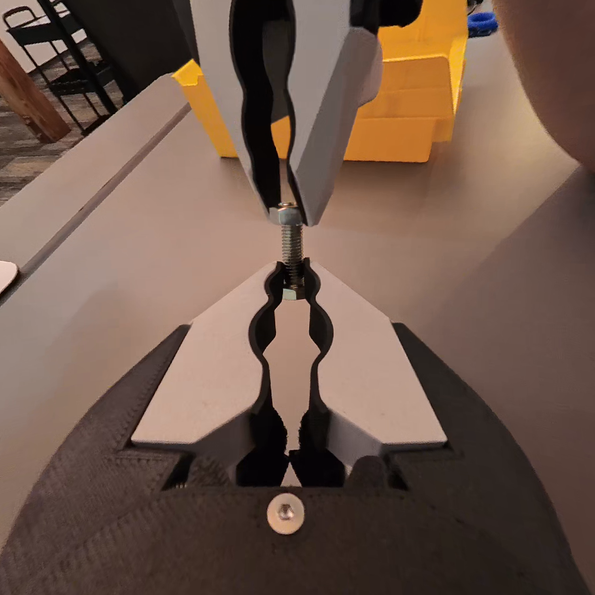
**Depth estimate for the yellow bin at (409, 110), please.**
I'd say 29.6 cm.

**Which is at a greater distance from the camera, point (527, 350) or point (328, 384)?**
Probably point (527, 350).

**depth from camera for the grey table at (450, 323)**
It's 22.7 cm away.

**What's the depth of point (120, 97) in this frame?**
The camera is 276.9 cm from point (120, 97).

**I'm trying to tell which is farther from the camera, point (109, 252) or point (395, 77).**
Point (109, 252) sits farther back.

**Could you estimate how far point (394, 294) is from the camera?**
Approximately 25.0 cm.

